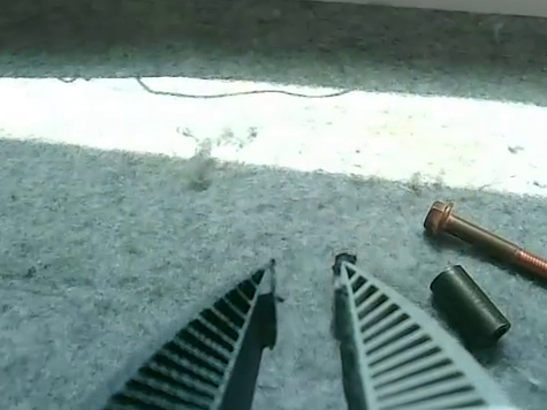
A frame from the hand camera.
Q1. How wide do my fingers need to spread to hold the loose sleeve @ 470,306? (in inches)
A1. 0.8 inches

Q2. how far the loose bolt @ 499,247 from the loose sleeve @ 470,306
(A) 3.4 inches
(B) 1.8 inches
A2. (B)

